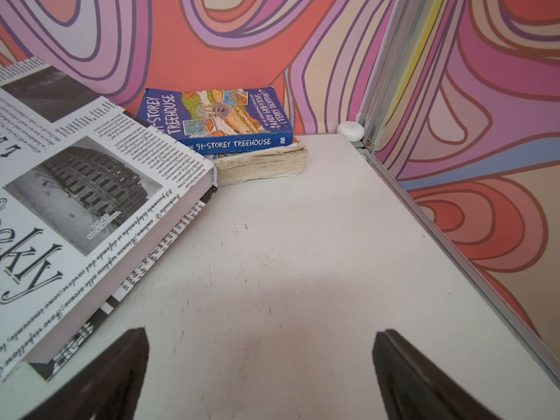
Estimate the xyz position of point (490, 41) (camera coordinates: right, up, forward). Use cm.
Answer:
(24.2, 18.2, 28.7)

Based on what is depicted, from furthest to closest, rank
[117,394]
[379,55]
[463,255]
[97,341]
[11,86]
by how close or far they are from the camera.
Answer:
[379,55] > [463,255] > [11,86] > [97,341] > [117,394]

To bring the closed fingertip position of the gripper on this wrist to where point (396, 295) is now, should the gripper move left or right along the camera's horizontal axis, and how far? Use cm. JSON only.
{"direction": "right", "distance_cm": 11.3}

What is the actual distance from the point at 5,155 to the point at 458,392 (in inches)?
12.47

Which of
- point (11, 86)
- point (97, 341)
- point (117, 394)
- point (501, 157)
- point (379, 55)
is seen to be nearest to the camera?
point (117, 394)

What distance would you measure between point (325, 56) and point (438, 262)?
0.324 meters

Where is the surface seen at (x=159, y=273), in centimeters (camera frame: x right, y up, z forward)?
(-11.1, -5.4, 20.8)

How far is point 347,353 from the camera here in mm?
186

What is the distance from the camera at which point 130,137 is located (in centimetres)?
21.9

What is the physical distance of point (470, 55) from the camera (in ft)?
1.015

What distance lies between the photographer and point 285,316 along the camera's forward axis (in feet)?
0.649

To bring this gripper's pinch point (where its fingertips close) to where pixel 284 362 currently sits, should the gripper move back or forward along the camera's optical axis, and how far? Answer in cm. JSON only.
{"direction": "forward", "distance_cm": 7.9}

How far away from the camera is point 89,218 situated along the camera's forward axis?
16.9 centimetres

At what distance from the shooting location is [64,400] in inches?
2.27

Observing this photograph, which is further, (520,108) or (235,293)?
(520,108)

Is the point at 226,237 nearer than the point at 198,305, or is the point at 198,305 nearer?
the point at 198,305

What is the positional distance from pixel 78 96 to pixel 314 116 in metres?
0.353

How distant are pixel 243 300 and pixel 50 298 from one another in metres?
0.129

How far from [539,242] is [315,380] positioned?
0.280m

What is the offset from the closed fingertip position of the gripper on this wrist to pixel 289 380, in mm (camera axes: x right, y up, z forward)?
(12, -62, 72)

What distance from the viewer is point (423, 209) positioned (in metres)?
0.400

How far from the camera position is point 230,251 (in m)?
0.234

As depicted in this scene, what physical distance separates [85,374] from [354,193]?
310 millimetres

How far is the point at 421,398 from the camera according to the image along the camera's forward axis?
0.072m

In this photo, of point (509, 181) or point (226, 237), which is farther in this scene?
point (509, 181)

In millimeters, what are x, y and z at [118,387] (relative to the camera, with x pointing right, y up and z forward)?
(-53, -54, 74)

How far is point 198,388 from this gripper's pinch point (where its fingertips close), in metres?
0.100
